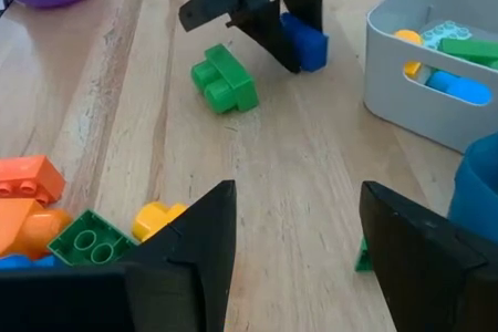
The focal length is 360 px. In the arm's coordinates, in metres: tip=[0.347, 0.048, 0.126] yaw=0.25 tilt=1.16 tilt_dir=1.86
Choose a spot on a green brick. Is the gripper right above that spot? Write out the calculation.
Green brick: pixel (224, 80)
Going straight down, the gripper lands: below the image
Offset right in the image ≈ -0.057 m
Offset up in the image ≈ 0.184 m
Image right, in the arm's axes = (cos(yaw), sin(yaw)) = (cos(0.25), sin(0.25)) = (0.969, 0.247)
Image up, in the arm's axes = (-sin(yaw), cos(yaw)) = (-0.247, 0.969)
Move = offset right · image right + offset up · image up = -0.057 · (0.969, 0.247) + 0.184 · (-0.247, 0.969) = (-0.101, 0.164) m
Target = tip + move = (0.347, 0.048) + (-0.101, 0.164) = (0.246, 0.212) m
Distance to move = √((-0.101)² + 0.164²) = 0.193 m
Lined up (within 0.02 m)? 0.193 ≥ 0.02, so no
